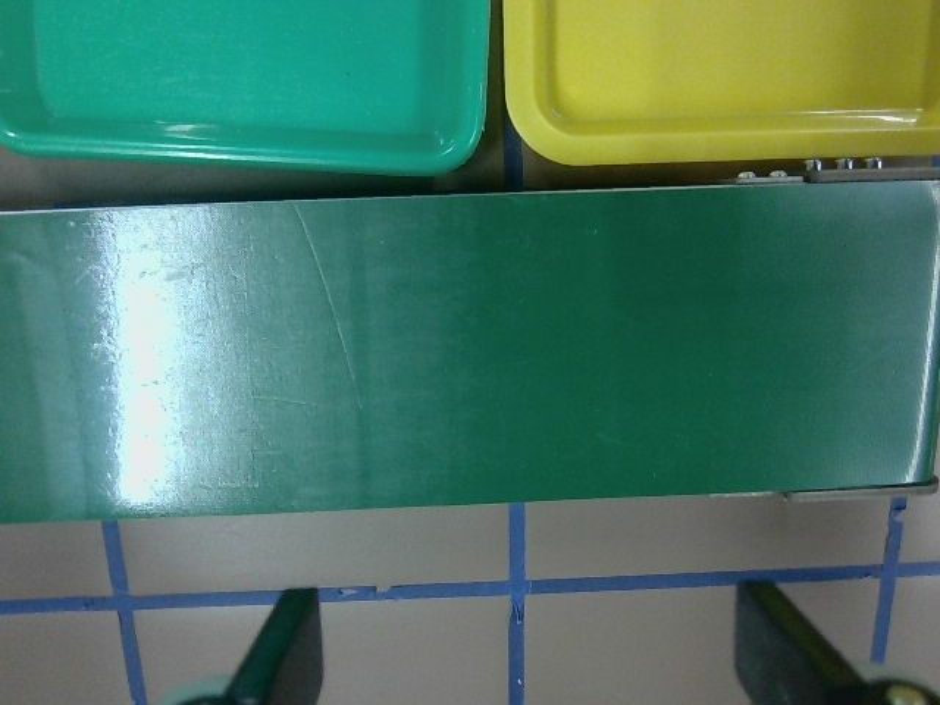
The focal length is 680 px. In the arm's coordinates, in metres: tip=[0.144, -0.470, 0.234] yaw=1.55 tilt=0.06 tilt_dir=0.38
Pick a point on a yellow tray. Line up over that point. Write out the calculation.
Yellow tray: at (721, 90)
Where the gripper would land: (490, 413)
Error right in the image ≈ 0.128 m
Error up in the image ≈ 0.158 m
Image right, in the arm's axes = (cos(yaw), sin(yaw)) = (cos(1.55), sin(1.55)) = (0.021, 1.000)
Image up, in the arm's axes = (-sin(yaw), cos(yaw)) = (-1.000, 0.021)
Move = error right * image right + error up * image up = 0.128 * (0.021, 1.000) + 0.158 * (-1.000, 0.021) = (-0.155, 0.131) m
Target = tip + move = (0.144, -0.470) + (-0.155, 0.131) = (-0.011, -0.339) m
Distance to move = sqrt((-0.155)^2 + 0.131^2) = 0.203 m
Lined up already (within 0.02 m)? 0.203 >= 0.02, so no
